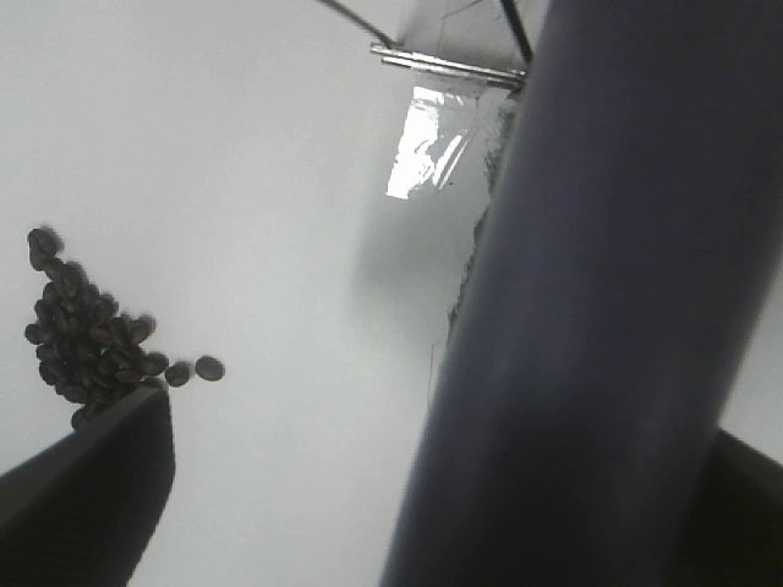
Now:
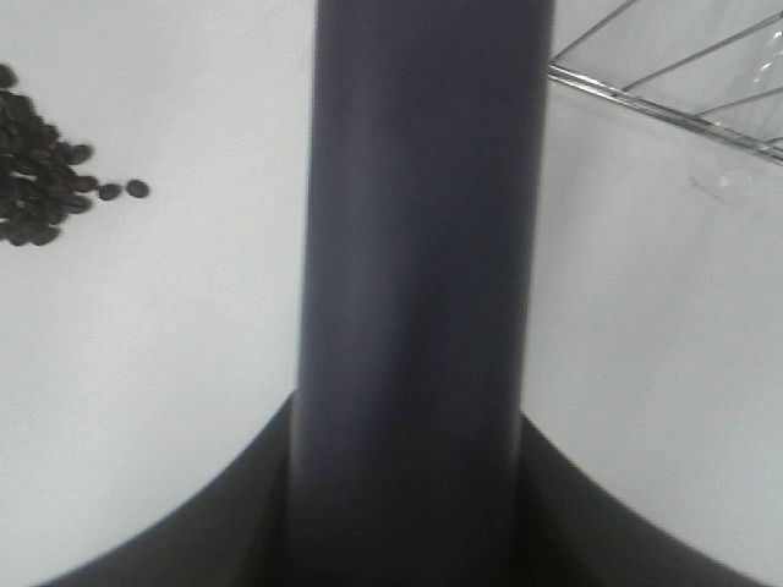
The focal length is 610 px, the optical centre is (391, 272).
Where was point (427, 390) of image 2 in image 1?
moved
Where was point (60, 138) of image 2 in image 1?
[117, 312]
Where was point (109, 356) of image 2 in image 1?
[209, 565]
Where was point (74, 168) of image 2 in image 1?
[138, 346]
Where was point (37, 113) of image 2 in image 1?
[89, 282]
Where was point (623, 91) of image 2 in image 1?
out of view
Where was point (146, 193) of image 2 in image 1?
[219, 375]
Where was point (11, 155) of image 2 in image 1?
[70, 337]
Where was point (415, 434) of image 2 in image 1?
moved
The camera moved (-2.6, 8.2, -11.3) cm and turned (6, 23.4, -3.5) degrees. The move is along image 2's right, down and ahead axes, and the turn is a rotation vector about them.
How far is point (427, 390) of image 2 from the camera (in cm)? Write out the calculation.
Match in image 1: it moved, so can't triangulate
Estimated depth ≈ 7.2 cm
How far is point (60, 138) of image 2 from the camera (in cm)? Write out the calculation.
Match in image 1: (117, 312)
Lens distortion: small
With the camera's turn undone = (117, 312) rotated by (-6, -23.4, 3.5) degrees = (-290, 371)
Shift in x = -290 - 60 = -350 px
Pixels from centre = -290 - 391 = -681 px
Depth = (focal length * move right - pixels from centre * move ahead) / shift = (610 * (-2.6) - (-681) * (-11.3)) / (-350) = (-1586 - 7695.3) / (-350) = -9281.3 / (-350) = 26.5 cm
